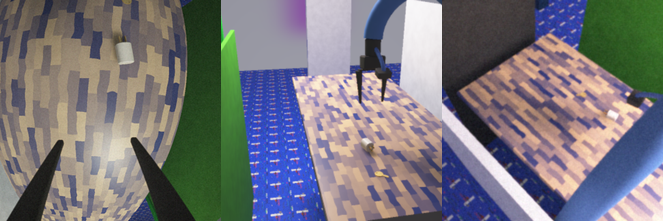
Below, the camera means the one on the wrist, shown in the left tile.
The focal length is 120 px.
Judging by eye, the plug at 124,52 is 196 mm from the camera.
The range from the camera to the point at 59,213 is 357 mm.
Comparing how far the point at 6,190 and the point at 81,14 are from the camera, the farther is the point at 6,190.
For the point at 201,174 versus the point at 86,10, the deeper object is the point at 201,174.
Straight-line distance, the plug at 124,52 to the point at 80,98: 132 mm.
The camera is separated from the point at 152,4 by 204 mm.
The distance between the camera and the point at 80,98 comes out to 239 mm.
